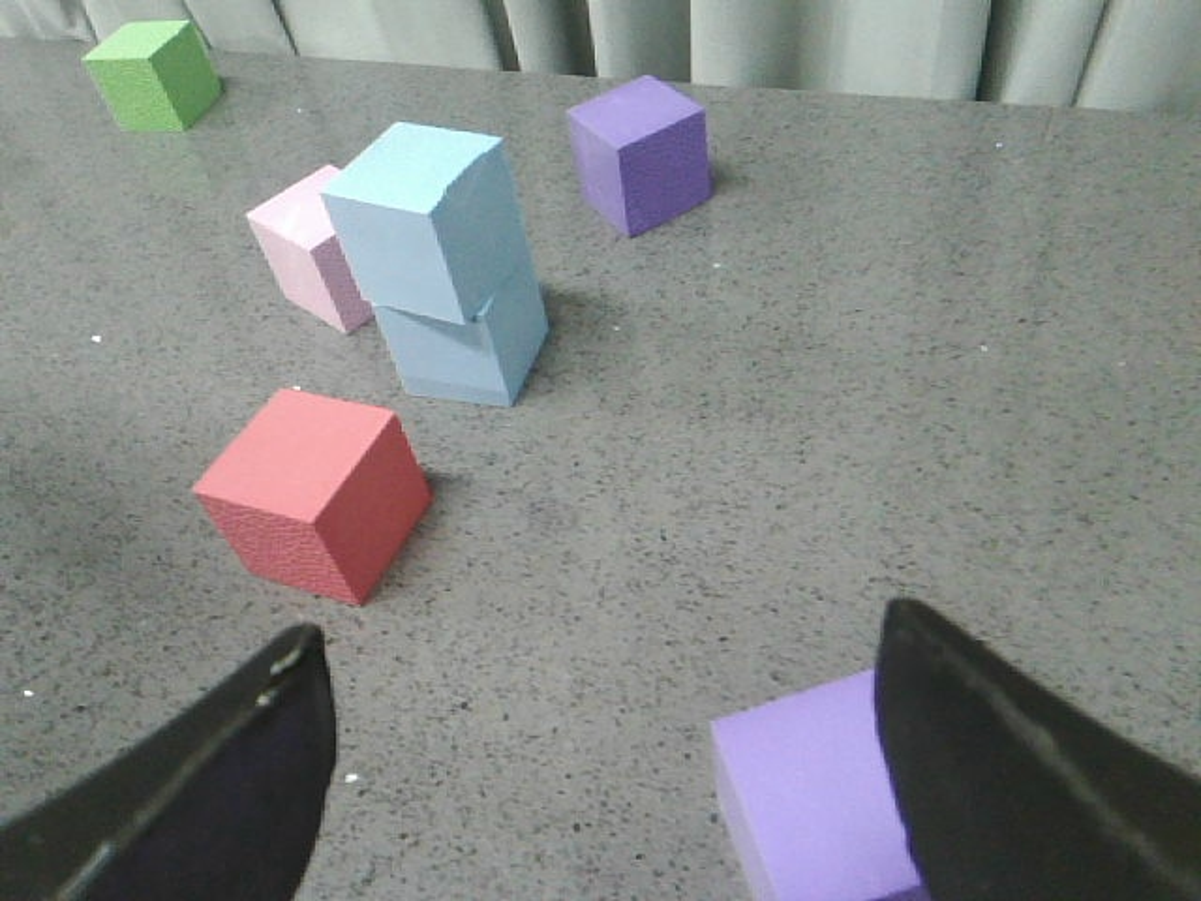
How wide must the gripper open to fit around the purple cube at (640, 145) (mm)? Reply in plain English.
The physical width of the purple cube at (640, 145) comes out to 81 millimeters.
Which one is closer up, the purple cube at (640, 145) or the red cube at (319, 492)? Reply in plain English.
Comparing the purple cube at (640, 145) and the red cube at (319, 492), the smaller distance from the camera belongs to the red cube.
Find the true width of the red cube at (319, 492). Measure in mm. Reply in plain English.
The true width of the red cube at (319, 492) is 83 millimeters.
